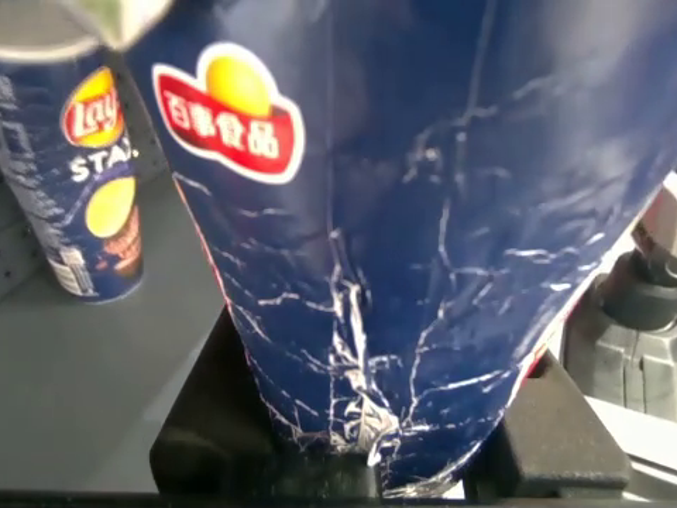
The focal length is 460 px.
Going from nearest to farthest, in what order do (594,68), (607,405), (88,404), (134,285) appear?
(594,68), (88,404), (134,285), (607,405)

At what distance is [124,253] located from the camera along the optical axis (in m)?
0.34

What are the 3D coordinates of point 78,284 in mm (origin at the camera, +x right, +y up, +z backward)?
(-194, -23, -335)

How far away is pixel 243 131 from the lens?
0.04 metres

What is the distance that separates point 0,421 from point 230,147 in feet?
1.10

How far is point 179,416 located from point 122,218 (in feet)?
0.94

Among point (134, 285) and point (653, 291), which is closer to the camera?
point (134, 285)

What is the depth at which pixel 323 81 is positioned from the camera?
37 millimetres

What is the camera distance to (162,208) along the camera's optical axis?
1.431ft

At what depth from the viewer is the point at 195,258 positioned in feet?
1.32

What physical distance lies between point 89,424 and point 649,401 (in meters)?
0.54

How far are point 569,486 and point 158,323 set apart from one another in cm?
33.3

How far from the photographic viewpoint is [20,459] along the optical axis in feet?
0.88

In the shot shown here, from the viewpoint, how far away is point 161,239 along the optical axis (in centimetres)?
40.9

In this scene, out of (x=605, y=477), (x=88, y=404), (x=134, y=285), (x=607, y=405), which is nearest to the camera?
(x=605, y=477)

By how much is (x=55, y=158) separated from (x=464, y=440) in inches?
10.91

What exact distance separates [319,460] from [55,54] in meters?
0.25

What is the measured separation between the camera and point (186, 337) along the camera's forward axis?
347 mm

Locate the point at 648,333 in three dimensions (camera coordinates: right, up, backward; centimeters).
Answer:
(36.4, -9.4, -55.0)

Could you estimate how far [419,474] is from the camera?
0.248ft

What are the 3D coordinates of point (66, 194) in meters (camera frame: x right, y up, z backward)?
(-0.169, 0.037, -0.280)

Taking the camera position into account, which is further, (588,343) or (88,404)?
(588,343)
